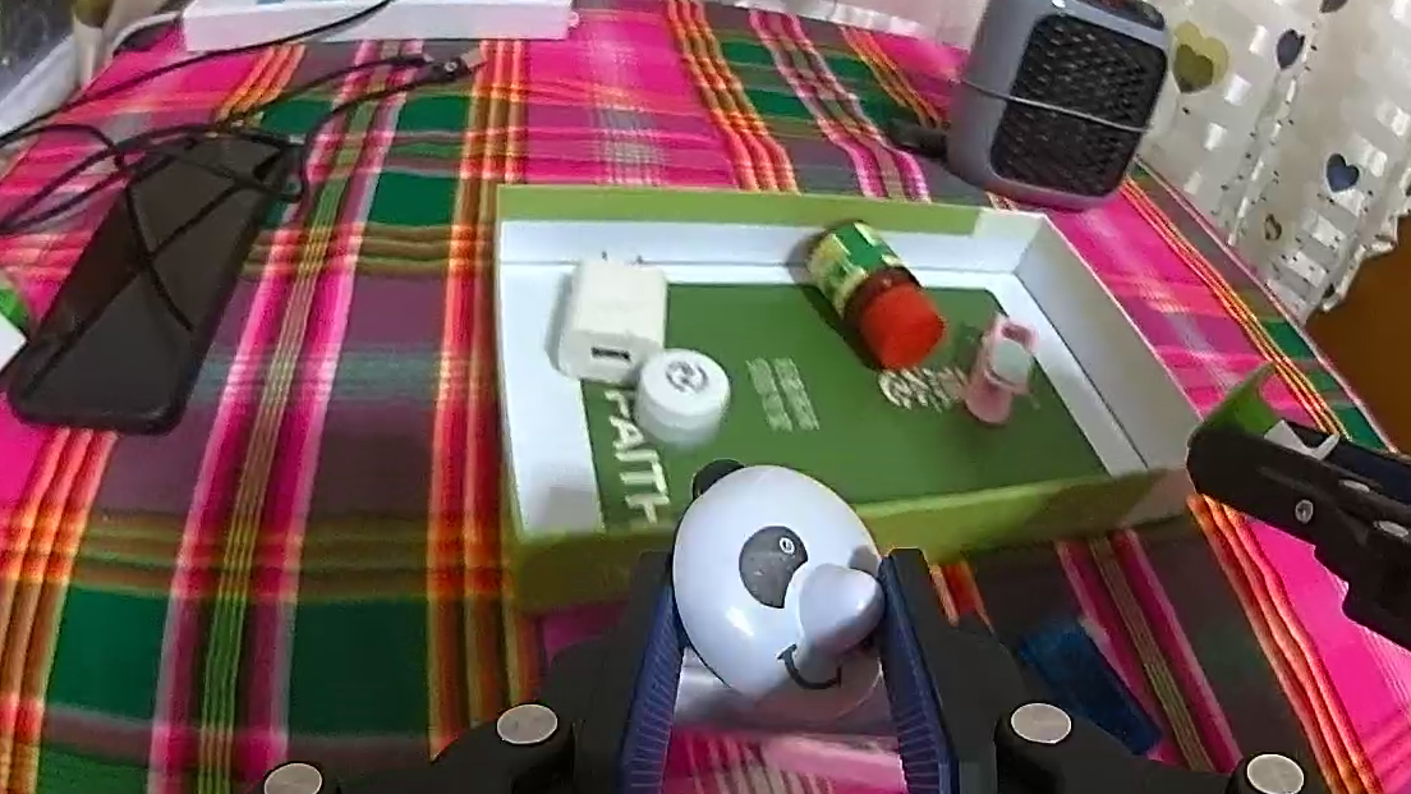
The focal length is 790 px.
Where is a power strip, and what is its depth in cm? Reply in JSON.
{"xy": [477, 12], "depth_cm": 41.4}
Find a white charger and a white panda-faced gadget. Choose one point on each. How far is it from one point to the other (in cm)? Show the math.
White charger: at (606, 315), depth ~ 24.3 cm
White panda-faced gadget: at (770, 583), depth ~ 11.0 cm
Offset in the image plane ~ 7.0 cm
Depth offset = 24.3 - 11.0 = 13.3 cm
Distance = sqrt(offset in the image plane**2 + depth offset**2) = sqrt(7.0**2 + 13.3**2) = 15.0 cm
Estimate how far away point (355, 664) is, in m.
0.17
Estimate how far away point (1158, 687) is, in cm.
21.6
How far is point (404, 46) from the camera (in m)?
0.40
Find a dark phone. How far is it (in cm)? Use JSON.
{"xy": [137, 295], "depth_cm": 21.2}
